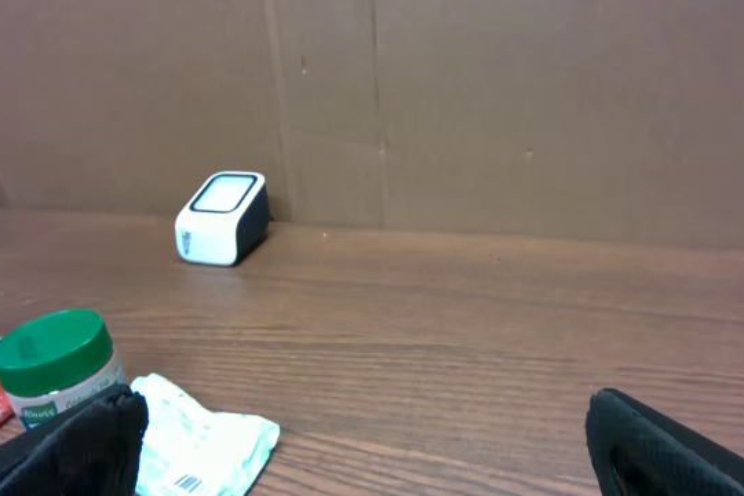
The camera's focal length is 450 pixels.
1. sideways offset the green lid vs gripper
0.207m to the left
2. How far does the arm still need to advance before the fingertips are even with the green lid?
Roughly 0.159m
